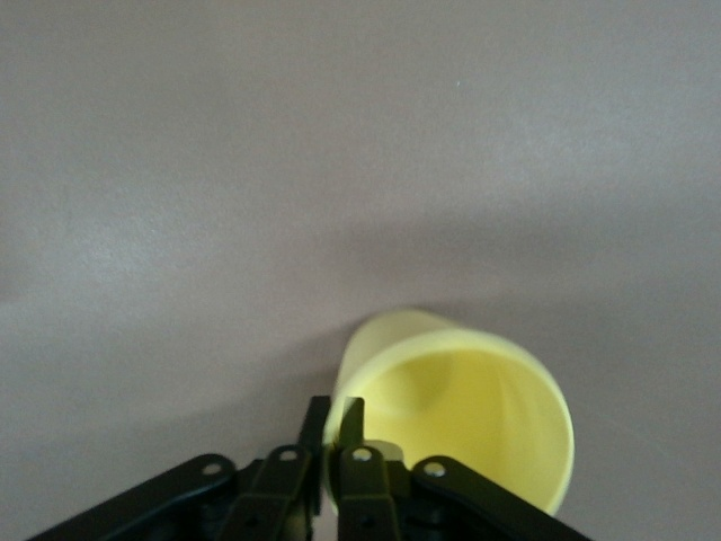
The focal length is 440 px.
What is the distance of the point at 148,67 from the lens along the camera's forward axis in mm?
191

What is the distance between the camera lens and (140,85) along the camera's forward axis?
0.628ft

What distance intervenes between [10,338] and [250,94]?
6.07 inches

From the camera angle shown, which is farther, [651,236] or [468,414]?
[651,236]

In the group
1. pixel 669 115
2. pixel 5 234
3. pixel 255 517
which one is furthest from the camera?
pixel 669 115

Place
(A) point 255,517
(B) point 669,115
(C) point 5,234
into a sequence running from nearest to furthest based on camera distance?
(A) point 255,517 → (C) point 5,234 → (B) point 669,115

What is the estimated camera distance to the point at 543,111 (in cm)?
20.8

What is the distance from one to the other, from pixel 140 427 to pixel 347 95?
0.18 meters

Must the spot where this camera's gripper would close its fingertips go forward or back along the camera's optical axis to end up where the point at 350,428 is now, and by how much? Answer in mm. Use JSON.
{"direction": "back", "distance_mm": 28}

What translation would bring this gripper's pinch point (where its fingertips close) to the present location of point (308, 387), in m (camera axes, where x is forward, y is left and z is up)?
(0.043, 0.016, 0.009)

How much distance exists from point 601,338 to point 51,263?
264 millimetres

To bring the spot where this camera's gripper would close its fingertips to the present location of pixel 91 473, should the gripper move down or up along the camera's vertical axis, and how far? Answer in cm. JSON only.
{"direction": "down", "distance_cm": 3.0}

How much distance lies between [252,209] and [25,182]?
0.326 ft

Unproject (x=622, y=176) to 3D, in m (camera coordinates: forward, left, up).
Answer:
(0.214, -0.127, 0.049)

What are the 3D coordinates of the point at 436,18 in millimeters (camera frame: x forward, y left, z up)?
(200, -33, 119)

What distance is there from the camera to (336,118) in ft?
0.66

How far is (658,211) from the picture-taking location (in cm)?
21.7

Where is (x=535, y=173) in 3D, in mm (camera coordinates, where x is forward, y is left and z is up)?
(210, -83, 49)

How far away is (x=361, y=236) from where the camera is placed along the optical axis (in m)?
0.20

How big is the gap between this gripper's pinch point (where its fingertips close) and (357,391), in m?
0.04

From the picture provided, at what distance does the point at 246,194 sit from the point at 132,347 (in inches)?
3.45

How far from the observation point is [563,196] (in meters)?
0.21

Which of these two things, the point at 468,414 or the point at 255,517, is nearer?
the point at 255,517

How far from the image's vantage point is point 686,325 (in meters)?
0.22

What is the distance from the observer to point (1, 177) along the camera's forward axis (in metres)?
0.19

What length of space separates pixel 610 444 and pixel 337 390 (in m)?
0.16

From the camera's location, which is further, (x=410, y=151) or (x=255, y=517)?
(x=410, y=151)
